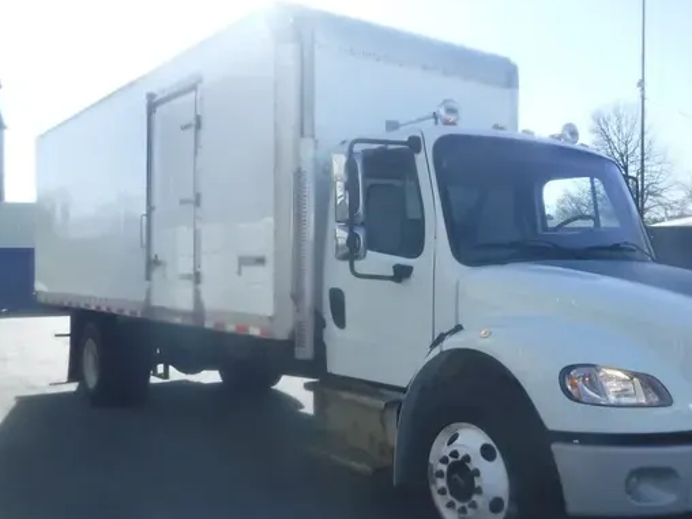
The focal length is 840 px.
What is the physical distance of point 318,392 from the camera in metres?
5.95

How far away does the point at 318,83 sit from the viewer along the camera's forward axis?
5862mm

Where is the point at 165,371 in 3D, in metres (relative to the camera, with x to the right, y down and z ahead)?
(-2.12, 1.31, 9.92)

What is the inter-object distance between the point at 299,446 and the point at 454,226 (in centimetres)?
361

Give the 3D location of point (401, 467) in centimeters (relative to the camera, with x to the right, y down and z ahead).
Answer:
(32, 121, 483)

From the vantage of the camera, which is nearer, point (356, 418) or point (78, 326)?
point (356, 418)

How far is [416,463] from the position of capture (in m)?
4.81

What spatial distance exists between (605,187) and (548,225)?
2.47 feet

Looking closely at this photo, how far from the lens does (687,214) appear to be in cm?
5824

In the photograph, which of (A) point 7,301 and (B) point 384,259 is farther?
(A) point 7,301

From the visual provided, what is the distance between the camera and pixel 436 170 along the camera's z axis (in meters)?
5.05

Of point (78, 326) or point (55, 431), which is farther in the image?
point (78, 326)

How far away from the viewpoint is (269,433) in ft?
27.6

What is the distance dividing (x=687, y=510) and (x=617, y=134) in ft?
128

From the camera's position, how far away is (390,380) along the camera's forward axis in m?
5.36

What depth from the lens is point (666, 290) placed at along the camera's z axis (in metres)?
4.32

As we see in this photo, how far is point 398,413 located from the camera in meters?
5.12

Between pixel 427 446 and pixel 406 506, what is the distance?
4.07 ft

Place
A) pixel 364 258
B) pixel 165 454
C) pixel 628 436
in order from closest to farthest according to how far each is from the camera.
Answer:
pixel 628 436 < pixel 364 258 < pixel 165 454

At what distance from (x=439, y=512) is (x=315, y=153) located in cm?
252

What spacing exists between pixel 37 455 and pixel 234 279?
2.75 m

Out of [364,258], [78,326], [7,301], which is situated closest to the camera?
[364,258]

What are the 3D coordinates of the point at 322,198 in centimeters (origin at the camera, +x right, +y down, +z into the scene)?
(-16, -42, 578)
